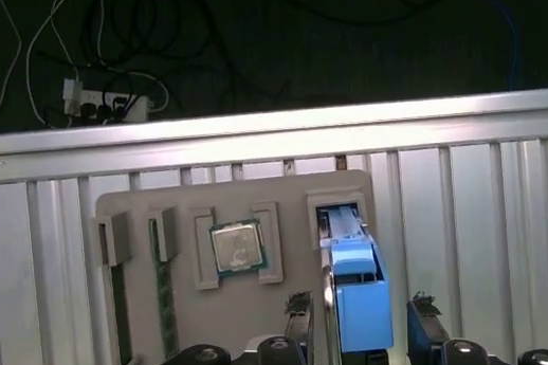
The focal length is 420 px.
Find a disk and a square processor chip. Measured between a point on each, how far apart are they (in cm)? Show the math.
Disk: pixel (359, 296), depth ≈ 16.2 cm
Square processor chip: pixel (238, 247), depth ≈ 30.1 cm
Difference in the image plane ≈ 7.5 cm
Depth difference = 30.1 − 16.2 = 13.9 cm
Straight-line distance = √(difference in the image plane² + depth difference²) = √(7.5² + 13.9²) = 15.8 cm
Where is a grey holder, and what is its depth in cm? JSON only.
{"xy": [226, 207], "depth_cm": 31.0}
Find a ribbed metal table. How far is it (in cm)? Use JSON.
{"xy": [512, 207], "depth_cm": 32.1}
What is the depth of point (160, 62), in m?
1.135
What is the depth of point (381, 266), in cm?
17.5
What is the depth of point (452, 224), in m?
0.321
